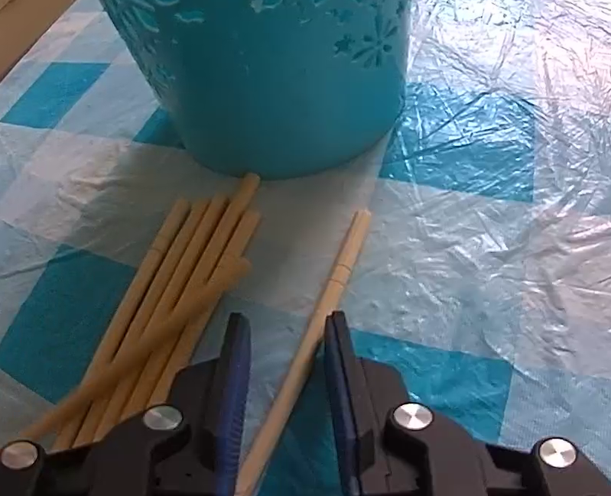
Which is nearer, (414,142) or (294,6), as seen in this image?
(294,6)

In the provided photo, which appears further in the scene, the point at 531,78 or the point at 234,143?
the point at 531,78

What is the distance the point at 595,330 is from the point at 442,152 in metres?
0.083

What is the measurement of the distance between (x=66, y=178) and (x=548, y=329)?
19.8 cm

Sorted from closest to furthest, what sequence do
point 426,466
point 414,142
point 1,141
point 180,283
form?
1. point 426,466
2. point 180,283
3. point 414,142
4. point 1,141

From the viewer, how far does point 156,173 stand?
0.183 m

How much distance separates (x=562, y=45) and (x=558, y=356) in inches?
6.11

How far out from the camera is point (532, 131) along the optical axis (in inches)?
6.40

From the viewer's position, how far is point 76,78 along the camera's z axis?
0.237 meters

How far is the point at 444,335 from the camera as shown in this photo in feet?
0.417

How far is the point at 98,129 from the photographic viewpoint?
20.6 centimetres

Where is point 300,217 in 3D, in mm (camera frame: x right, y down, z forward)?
(-2, -10, 159)

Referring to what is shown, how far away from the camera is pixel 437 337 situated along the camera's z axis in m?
0.127

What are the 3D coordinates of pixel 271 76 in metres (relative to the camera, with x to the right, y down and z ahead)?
(-0.009, -0.049, 0.128)

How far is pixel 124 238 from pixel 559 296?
0.491 feet

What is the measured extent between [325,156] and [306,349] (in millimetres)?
68

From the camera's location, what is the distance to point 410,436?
0.247 ft

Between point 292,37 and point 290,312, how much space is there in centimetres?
7.9

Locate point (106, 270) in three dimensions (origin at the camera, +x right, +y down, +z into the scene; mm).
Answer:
(-71, 9, 159)

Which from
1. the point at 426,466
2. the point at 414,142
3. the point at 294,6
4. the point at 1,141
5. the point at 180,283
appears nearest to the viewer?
the point at 426,466

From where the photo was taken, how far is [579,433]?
0.103 meters

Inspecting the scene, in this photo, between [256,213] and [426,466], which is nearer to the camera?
[426,466]

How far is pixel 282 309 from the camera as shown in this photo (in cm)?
14.1
